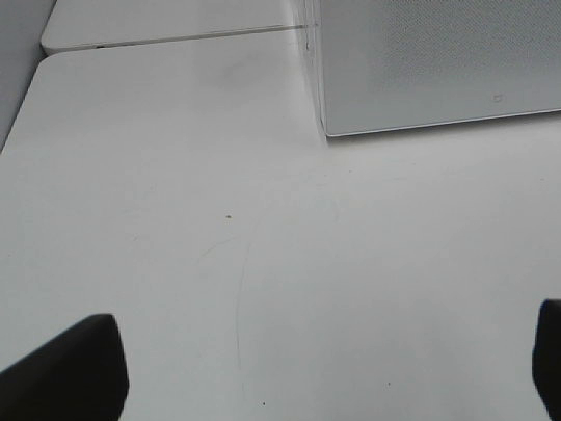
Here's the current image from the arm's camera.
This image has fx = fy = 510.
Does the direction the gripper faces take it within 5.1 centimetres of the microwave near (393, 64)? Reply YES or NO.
NO

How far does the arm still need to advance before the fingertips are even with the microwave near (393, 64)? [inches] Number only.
14.5

